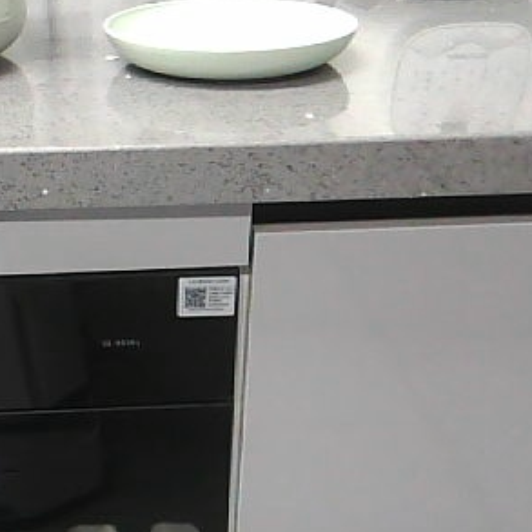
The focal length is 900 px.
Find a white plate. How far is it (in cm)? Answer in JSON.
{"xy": [227, 37], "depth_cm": 75.9}
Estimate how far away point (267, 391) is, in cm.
65.4
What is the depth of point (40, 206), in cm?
56.1
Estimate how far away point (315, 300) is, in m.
0.616
